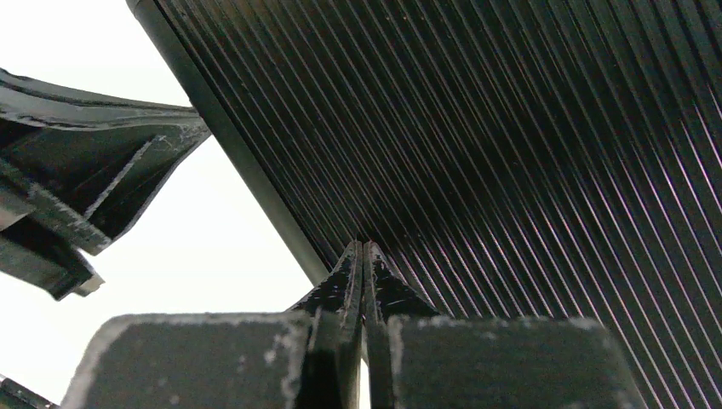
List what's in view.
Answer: A dark ribbed panel, a black angular object at the left, dark gripper fingers, and a bit of something dark in the bottom left corner.
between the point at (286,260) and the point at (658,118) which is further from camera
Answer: point at (286,260)
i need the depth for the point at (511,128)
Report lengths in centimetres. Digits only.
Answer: 13.7
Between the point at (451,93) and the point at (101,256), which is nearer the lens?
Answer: point at (451,93)
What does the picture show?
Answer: A close-up from a gripper camera shows a large dark ribbed panel with a plain edge lying diagonally across a bright white background, with the dark gripper fingers at the bottom and a black object at the left.
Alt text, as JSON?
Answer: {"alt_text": "Dark gripper fingers in front of a black ribbed panel, with a black angular object at left on a white background"}
